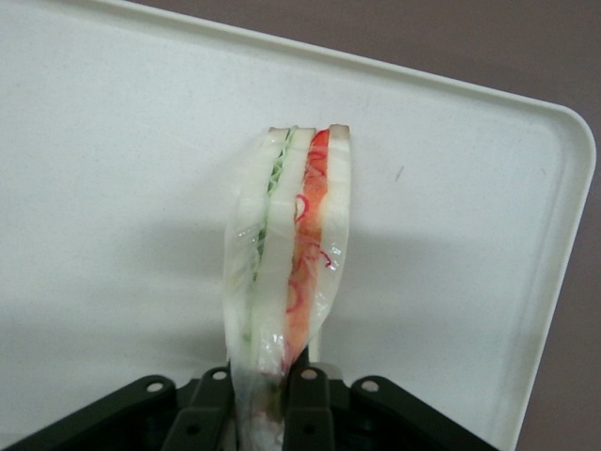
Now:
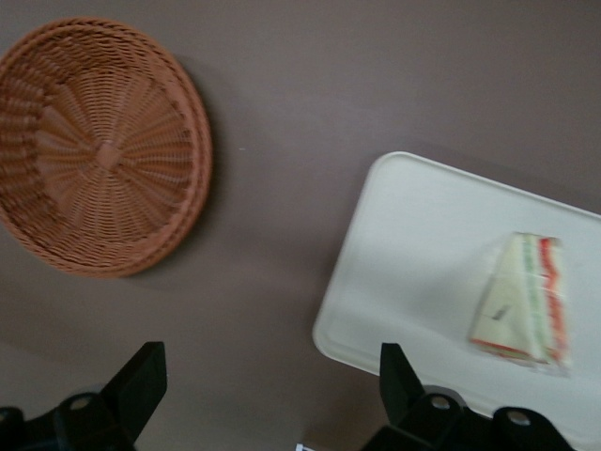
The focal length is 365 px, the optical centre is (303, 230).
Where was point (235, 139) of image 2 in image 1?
out of view
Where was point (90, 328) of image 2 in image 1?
out of view
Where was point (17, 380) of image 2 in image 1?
out of view
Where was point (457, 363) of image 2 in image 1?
hidden
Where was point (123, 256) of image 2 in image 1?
out of view
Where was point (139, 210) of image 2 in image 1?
out of view
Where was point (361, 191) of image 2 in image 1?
out of view
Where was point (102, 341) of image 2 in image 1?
out of view
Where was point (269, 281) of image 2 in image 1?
out of view
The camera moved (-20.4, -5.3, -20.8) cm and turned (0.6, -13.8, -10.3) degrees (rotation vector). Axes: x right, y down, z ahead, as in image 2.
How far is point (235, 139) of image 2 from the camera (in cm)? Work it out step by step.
Same point in image 1: out of view, so can't triangulate
Depth by eye ≈ 44.3 cm
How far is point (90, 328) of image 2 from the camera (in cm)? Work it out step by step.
Same point in image 1: out of view, so can't triangulate
Depth by eye ≈ 51.0 cm
